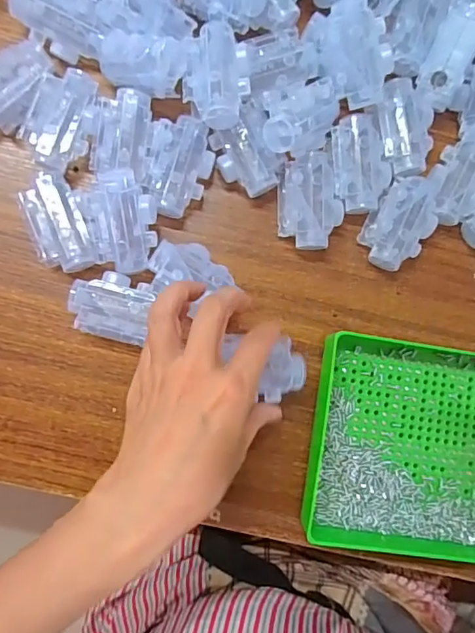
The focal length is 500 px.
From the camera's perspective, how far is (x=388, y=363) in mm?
376

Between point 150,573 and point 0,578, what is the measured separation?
0.211 m

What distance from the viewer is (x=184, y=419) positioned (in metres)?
0.264

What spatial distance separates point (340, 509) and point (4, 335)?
10.94 inches

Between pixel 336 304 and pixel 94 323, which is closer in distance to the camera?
pixel 94 323

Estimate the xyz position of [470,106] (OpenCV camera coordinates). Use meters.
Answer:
(0.178, -0.160, 0.378)

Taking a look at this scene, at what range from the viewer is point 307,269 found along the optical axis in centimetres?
38.6

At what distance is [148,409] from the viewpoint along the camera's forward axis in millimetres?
274

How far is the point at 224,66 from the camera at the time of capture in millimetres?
332

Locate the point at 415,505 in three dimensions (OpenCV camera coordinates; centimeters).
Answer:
(13.3, 14.1, 36.9)

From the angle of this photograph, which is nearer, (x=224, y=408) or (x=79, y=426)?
(x=224, y=408)

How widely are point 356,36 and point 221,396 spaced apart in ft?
0.853

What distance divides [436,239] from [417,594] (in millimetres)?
319

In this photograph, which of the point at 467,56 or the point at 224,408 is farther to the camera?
the point at 467,56

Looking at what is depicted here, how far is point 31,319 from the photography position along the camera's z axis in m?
0.366

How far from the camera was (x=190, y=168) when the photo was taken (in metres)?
0.360

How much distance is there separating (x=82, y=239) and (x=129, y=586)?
1.001ft

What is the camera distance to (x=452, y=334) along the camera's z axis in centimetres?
39.4

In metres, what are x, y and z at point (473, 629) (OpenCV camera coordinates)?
(0.272, 0.361, 0.572)

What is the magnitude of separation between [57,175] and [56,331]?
4.44 inches

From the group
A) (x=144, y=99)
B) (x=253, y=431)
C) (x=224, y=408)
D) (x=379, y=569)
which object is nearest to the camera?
(x=224, y=408)

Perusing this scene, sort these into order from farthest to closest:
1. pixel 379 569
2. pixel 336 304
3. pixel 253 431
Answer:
pixel 379 569, pixel 336 304, pixel 253 431

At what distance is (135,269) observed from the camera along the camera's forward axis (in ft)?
1.159
